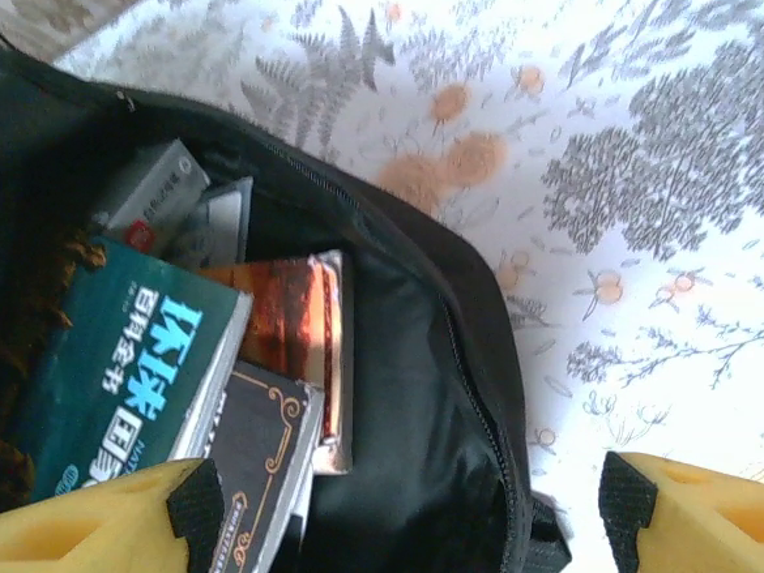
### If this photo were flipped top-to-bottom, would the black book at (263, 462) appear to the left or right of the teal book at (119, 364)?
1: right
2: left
1

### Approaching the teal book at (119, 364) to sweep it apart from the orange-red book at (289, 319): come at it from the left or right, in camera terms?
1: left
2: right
2

